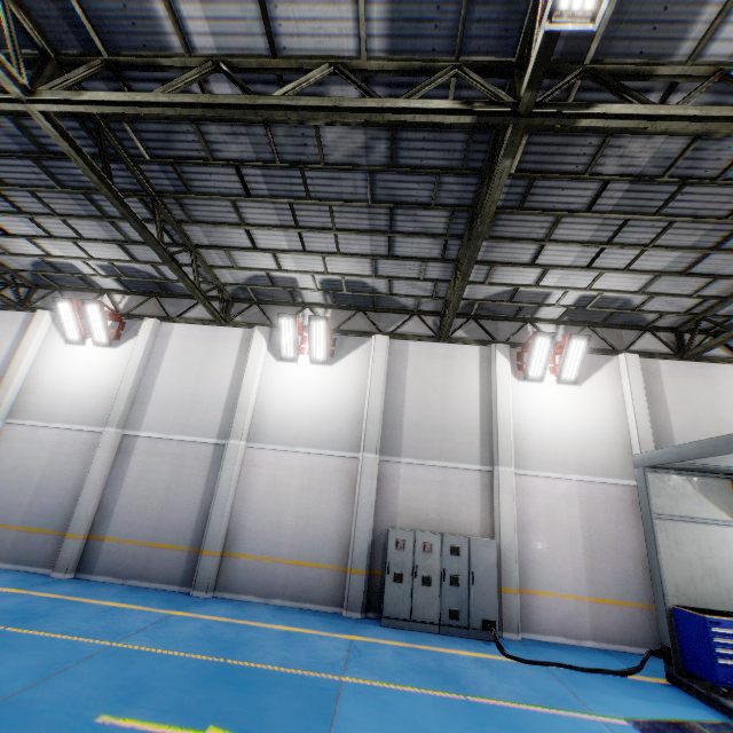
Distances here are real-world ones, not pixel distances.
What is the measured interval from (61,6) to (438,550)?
12.6 m

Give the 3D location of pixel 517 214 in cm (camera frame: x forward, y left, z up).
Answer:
(834, -343, 345)

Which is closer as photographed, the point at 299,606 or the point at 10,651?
the point at 10,651

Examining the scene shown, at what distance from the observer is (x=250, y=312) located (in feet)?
42.7

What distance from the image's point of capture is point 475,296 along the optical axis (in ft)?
37.9

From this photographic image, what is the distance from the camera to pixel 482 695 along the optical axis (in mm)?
5965

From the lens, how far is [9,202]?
959 cm

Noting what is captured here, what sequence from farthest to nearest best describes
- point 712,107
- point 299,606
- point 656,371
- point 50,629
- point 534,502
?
point 656,371, point 534,502, point 299,606, point 50,629, point 712,107

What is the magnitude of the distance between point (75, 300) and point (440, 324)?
12266 millimetres

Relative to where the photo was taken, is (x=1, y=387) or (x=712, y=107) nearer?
(x=712, y=107)

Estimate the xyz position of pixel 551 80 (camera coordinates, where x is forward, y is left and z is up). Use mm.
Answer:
(5762, -2908, 4492)

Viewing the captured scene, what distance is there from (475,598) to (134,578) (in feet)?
29.9

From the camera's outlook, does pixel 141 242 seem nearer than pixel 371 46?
No

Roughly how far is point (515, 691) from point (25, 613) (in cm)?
940

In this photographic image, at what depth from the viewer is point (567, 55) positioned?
5434 mm

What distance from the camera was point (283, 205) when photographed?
8.81 metres

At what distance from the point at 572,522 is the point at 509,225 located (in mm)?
8117

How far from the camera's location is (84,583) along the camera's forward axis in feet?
31.9

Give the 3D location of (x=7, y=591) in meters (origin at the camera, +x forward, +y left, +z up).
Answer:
(8.43, 8.26, -5.18)

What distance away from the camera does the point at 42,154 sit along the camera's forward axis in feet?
26.4

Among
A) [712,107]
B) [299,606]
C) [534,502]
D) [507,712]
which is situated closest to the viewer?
[712,107]

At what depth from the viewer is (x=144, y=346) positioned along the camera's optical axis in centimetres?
1239

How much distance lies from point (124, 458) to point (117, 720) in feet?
27.5
